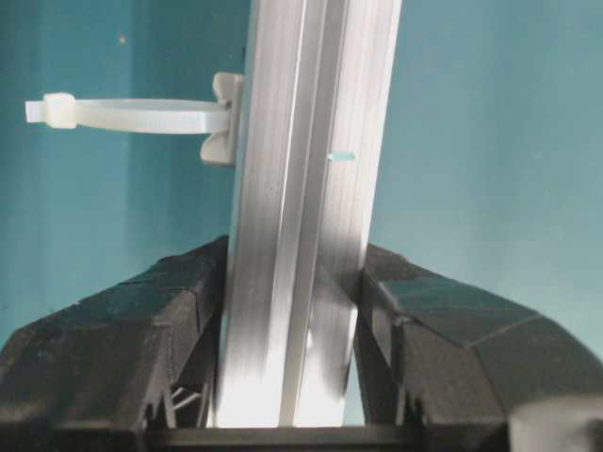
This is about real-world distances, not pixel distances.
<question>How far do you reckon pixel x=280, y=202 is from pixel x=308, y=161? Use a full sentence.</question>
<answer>A string stretched from pixel x=280, y=202 to pixel x=308, y=161 would measure 1.0 centimeters.</answer>
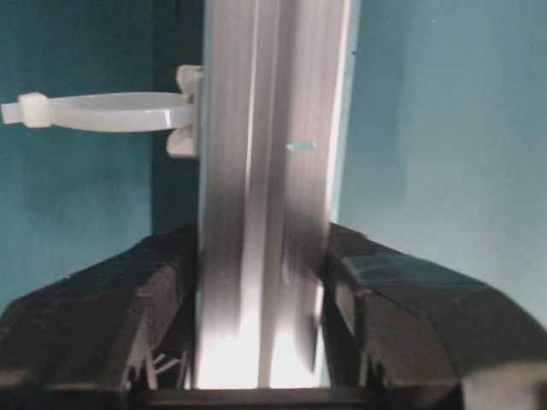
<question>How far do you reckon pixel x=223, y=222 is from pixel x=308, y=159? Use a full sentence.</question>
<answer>A string stretched from pixel x=223, y=222 to pixel x=308, y=159 would measure 2.3 centimeters.</answer>
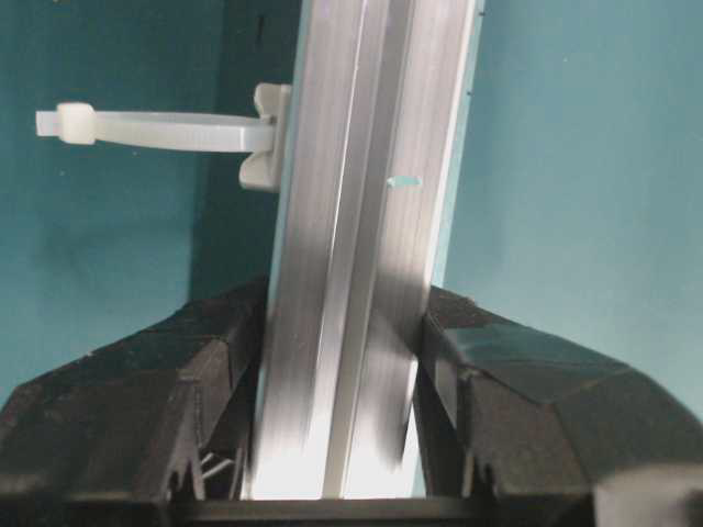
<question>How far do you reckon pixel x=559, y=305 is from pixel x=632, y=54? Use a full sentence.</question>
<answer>A string stretched from pixel x=559, y=305 to pixel x=632, y=54 would measure 6.5 centimeters.</answer>
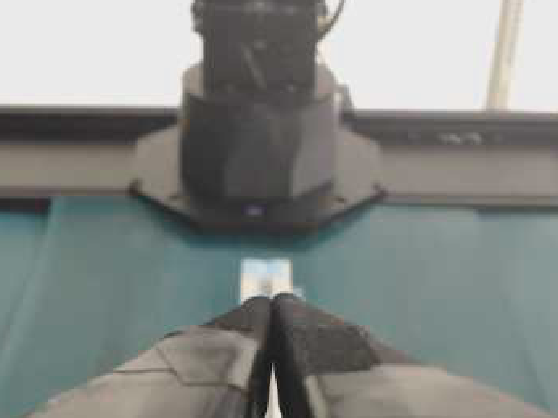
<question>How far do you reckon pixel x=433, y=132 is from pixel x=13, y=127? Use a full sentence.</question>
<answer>A string stretched from pixel x=433, y=132 to pixel x=13, y=127 would measure 31.2 centimeters.</answer>
